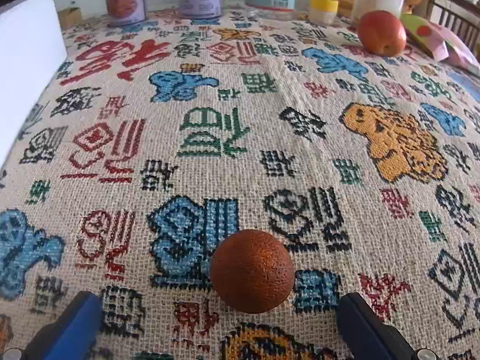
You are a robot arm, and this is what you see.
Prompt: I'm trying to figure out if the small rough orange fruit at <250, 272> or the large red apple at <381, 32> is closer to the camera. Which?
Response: The small rough orange fruit, by the look of it.

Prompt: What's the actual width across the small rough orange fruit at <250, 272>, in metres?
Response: It measures about 0.029 m.

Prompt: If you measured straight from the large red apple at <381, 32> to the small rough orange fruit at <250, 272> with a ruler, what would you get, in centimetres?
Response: About 35.0 cm.

